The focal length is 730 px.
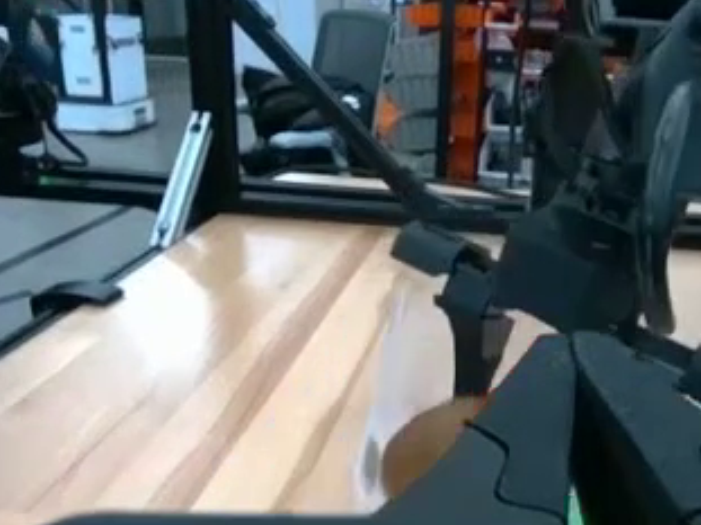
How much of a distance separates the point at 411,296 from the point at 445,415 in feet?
0.869

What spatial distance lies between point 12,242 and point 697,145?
3228mm

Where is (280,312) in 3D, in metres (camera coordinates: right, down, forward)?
(-0.050, 0.037, 0.577)

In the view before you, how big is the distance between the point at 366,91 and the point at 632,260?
2089mm

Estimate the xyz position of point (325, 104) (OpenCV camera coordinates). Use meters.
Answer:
(-0.022, -0.158, 0.742)

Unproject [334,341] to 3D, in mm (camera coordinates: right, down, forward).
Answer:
(-9, 56, 530)

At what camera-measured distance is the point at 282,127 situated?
223.9 cm

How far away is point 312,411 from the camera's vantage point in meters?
0.447

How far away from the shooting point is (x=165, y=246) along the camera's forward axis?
2.361 feet

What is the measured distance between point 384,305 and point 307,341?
0.081 metres

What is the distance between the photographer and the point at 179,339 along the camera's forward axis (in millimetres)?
542

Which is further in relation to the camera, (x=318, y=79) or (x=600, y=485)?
(x=318, y=79)

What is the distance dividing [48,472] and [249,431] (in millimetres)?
98

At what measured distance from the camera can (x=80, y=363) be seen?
20.18 inches

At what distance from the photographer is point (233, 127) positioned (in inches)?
30.92

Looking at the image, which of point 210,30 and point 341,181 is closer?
point 210,30

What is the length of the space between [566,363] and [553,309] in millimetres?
197

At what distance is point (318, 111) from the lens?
2.450ft

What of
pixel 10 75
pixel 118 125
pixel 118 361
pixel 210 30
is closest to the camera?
pixel 118 361

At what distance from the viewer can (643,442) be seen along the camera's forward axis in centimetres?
6.6

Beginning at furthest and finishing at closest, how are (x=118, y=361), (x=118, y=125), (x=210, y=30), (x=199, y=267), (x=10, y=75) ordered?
(x=118, y=125) > (x=10, y=75) > (x=210, y=30) > (x=199, y=267) > (x=118, y=361)

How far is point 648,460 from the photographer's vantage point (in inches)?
2.47

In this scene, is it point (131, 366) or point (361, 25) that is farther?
point (361, 25)
